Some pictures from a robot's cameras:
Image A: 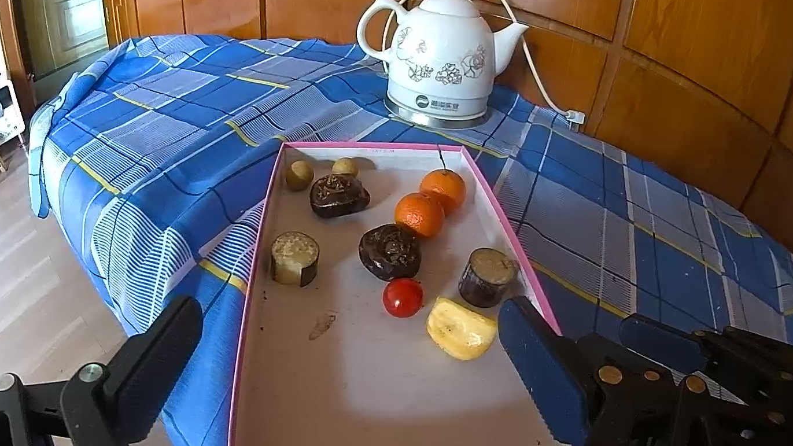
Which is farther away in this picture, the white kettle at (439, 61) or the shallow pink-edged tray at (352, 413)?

white kettle

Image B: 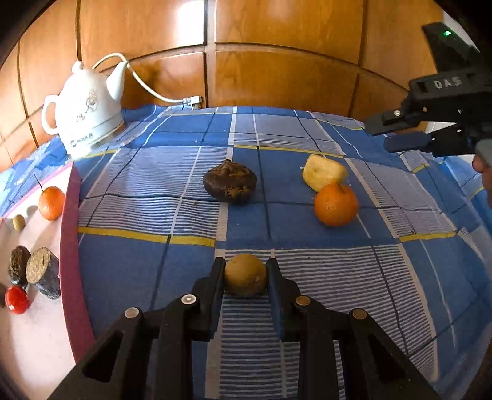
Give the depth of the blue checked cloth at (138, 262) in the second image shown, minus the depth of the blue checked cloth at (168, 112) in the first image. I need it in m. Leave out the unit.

-0.361

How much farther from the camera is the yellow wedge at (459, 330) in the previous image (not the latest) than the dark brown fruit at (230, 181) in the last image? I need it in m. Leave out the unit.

0.031

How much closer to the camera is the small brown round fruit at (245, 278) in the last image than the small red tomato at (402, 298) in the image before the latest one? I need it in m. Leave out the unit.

0.113

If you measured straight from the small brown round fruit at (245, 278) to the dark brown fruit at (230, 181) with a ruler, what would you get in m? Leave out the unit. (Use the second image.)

0.086

